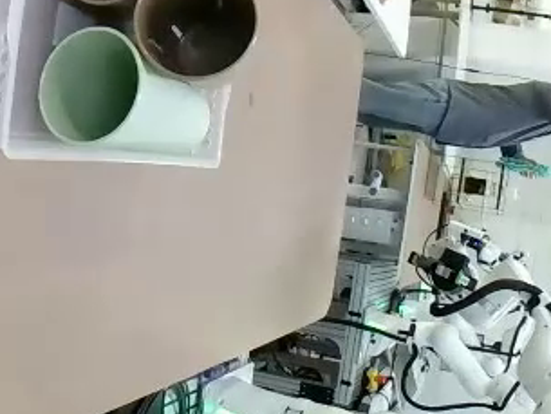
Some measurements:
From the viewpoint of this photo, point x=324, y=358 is 293.3cm away.
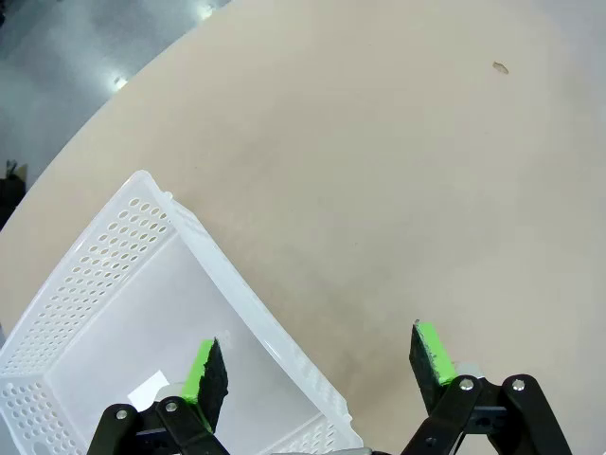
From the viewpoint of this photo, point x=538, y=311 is 21.5cm away.
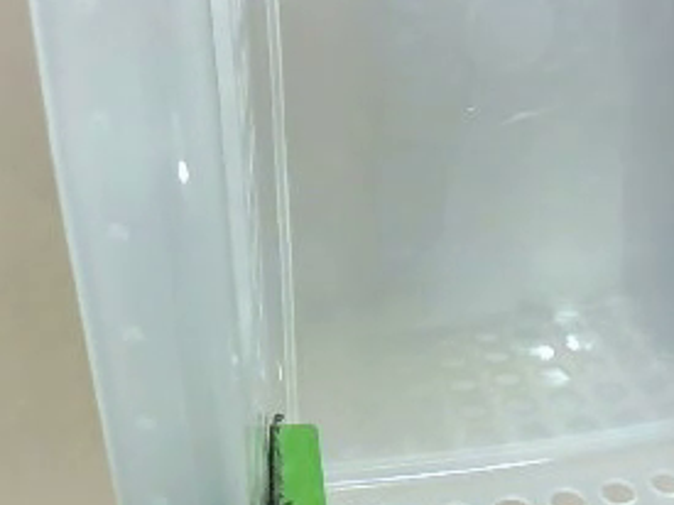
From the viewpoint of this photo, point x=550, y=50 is 19.7cm away.
